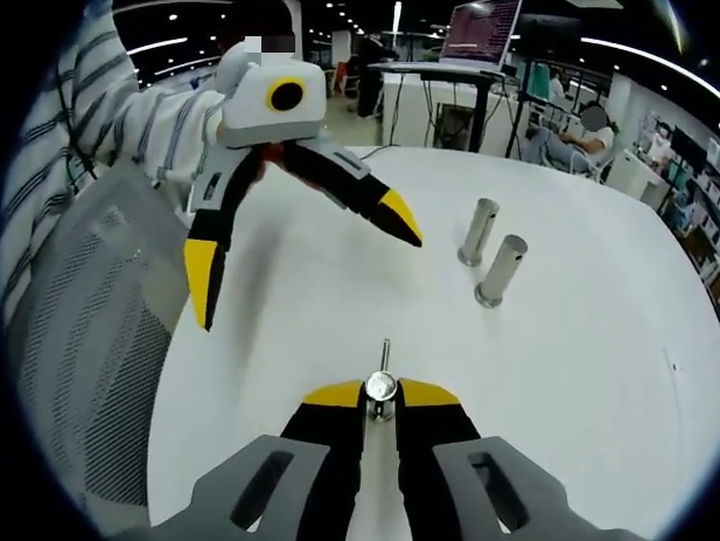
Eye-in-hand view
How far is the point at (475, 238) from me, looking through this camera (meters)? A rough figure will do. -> 0.20 meters
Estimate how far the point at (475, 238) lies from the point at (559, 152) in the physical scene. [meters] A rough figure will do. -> 1.90 meters
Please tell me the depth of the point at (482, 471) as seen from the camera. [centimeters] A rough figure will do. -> 4 centimeters
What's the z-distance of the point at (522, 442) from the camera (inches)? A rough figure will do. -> 4 inches
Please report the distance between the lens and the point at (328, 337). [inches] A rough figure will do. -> 7 inches
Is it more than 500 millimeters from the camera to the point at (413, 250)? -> nope
